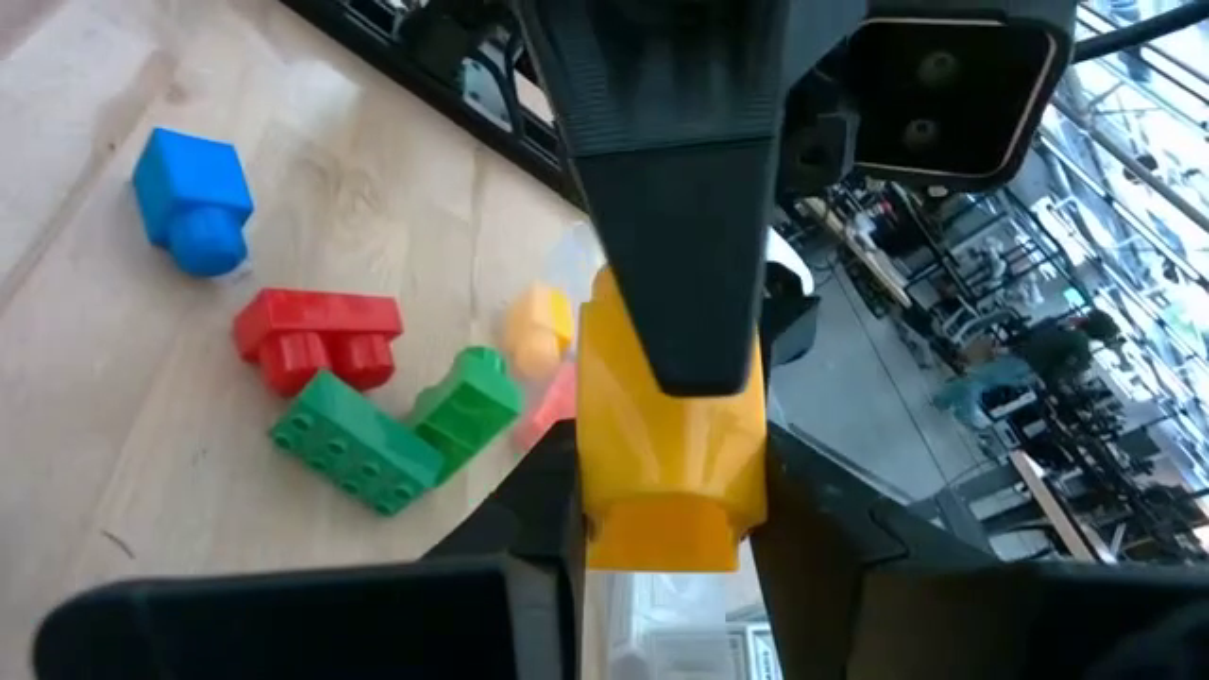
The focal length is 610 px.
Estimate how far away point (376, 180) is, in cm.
38.8
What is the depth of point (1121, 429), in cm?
384.7
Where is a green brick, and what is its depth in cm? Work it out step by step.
Pixel: (333, 431)
Endpoints: (293, 402), (422, 494)
Span in pixels = sqrt((422 - 293)**2 + (494 - 402)**2) = 158 px
Physical span ~ 6.3 cm
Depth = focal length * physical span / span in pixels = 610 * 6.3 / 158 = 24.3 cm
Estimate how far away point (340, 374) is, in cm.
27.0
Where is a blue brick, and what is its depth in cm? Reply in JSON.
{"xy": [191, 186], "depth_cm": 24.7}
